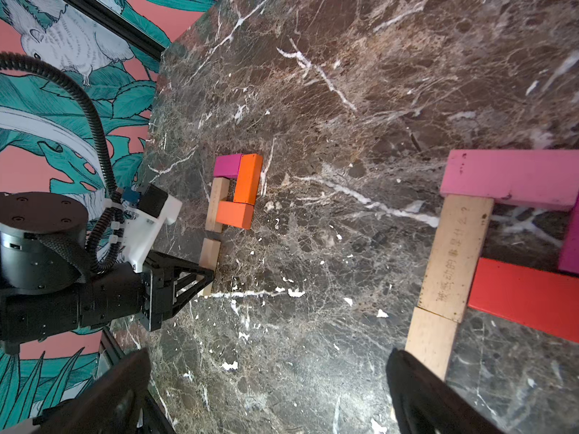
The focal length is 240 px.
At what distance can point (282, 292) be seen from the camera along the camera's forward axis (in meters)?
0.266

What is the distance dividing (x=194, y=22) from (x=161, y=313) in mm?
621

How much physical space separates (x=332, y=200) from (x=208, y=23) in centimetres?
46.8

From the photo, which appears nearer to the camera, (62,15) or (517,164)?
(517,164)

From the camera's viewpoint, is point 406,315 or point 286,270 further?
point 286,270

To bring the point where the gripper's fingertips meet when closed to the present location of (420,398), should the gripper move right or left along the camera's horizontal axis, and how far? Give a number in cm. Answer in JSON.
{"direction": "right", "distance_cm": 4.9}

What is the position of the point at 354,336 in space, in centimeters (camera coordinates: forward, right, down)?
(21.3, 5.4, 9.6)

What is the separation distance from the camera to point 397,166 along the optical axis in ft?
0.709

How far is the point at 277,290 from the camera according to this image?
0.270 meters

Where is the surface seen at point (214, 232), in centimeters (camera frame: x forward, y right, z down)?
(36.3, -11.7, 2.3)

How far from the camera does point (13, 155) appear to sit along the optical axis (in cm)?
46.3

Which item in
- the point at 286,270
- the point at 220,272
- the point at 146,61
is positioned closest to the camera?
the point at 286,270

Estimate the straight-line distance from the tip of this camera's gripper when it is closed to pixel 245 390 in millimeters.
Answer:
231

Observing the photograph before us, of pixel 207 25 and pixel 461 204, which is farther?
pixel 207 25

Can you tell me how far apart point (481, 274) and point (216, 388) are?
0.310 metres

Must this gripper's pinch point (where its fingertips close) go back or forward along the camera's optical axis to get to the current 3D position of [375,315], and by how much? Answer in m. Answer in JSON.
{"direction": "forward", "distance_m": 0.113}

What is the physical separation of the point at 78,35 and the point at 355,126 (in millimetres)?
713

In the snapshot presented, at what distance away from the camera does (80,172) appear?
553 mm

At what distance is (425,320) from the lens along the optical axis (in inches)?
6.81

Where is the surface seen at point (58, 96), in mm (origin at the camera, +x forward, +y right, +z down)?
(516, -534, -260)

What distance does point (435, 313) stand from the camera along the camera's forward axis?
0.559 feet

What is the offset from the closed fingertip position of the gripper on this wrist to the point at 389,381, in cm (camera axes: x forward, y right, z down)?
(0.4, 4.7, 0.7)

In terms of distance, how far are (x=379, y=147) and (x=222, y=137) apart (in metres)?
0.256

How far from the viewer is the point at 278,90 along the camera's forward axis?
1.064ft

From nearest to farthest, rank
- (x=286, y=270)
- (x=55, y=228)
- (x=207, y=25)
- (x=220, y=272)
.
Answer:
(x=55, y=228)
(x=286, y=270)
(x=220, y=272)
(x=207, y=25)

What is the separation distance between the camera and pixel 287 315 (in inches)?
10.13

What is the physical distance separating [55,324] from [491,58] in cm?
40.3
